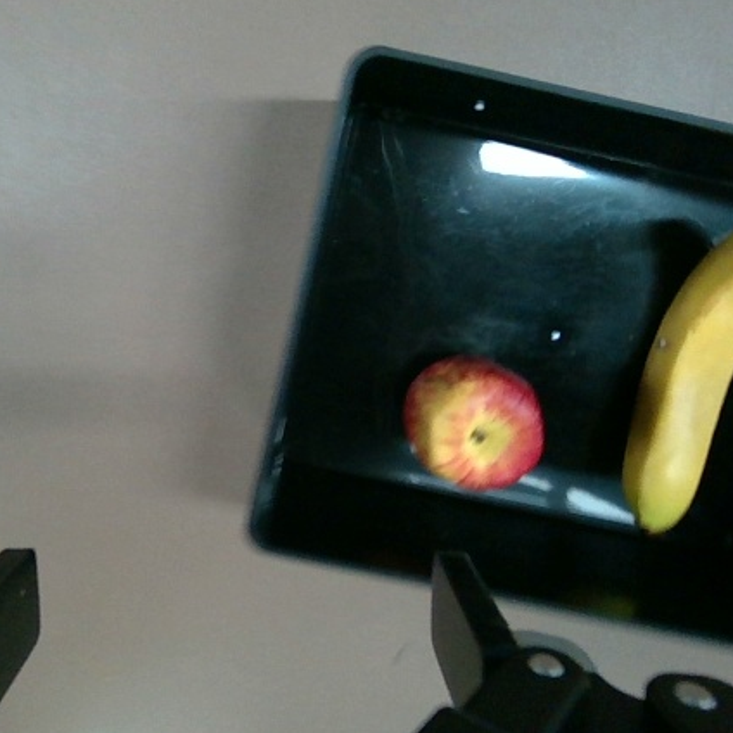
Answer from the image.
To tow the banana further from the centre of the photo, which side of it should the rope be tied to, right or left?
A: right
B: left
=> A
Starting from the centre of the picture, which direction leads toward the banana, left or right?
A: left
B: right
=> B
